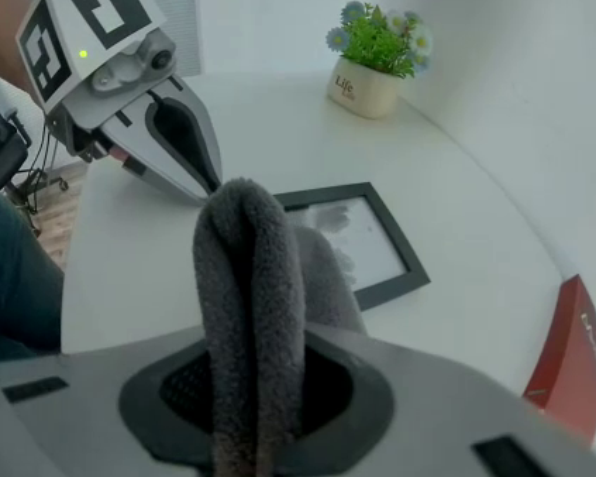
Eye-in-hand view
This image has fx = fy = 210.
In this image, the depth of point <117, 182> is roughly 17.3 cm.
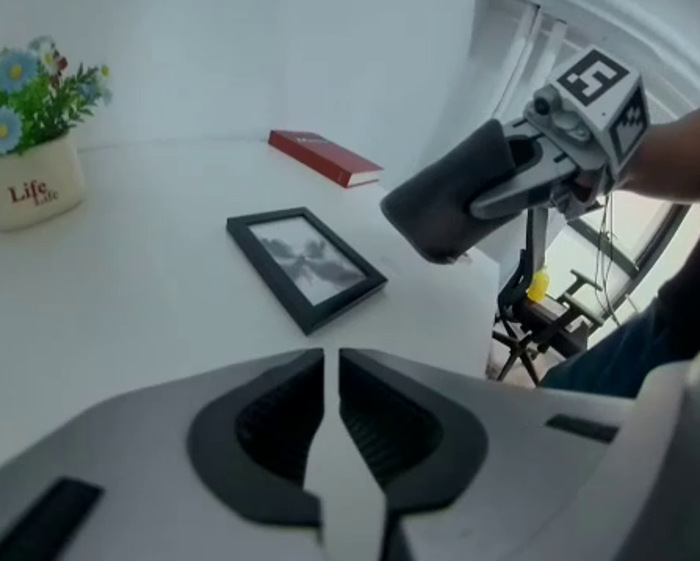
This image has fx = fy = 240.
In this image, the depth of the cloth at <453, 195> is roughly 18.9 cm.
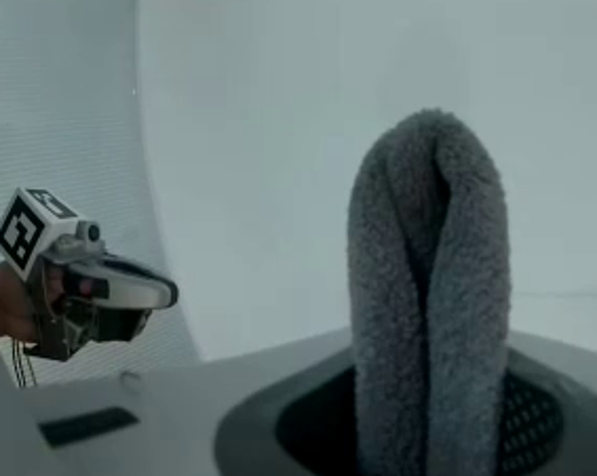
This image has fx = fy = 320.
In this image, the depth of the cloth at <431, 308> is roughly 6.9 cm.
